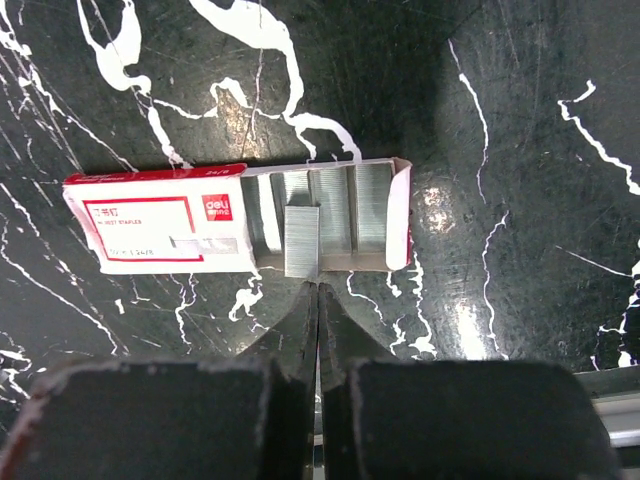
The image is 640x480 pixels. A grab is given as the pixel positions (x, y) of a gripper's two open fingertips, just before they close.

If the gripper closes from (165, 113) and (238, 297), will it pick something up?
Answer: Yes

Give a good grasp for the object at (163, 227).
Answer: [[186, 137], [222, 282]]

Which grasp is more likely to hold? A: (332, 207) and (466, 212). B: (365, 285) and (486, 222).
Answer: A

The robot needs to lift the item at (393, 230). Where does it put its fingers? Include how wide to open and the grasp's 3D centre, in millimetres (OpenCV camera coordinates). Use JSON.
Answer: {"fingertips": [[353, 210], [441, 209]], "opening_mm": 31, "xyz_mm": [26, -12, 139]}

